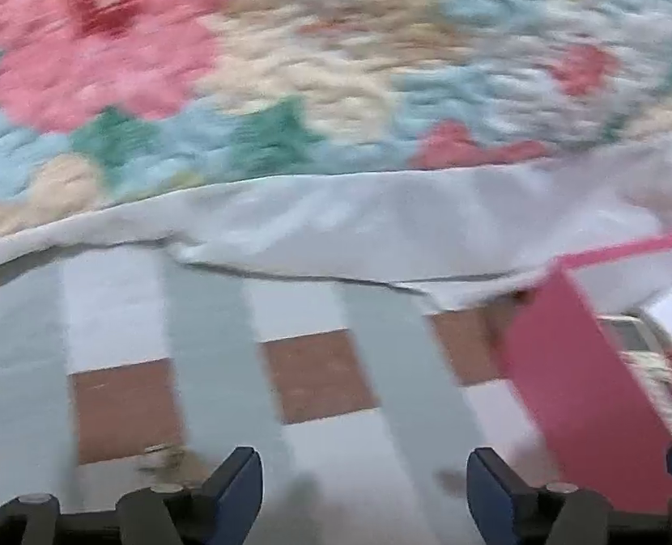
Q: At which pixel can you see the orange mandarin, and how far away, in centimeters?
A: I can't find the orange mandarin in this picture.
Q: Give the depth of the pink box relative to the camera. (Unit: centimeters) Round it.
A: 37 cm
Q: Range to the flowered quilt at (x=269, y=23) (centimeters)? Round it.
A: 35 cm
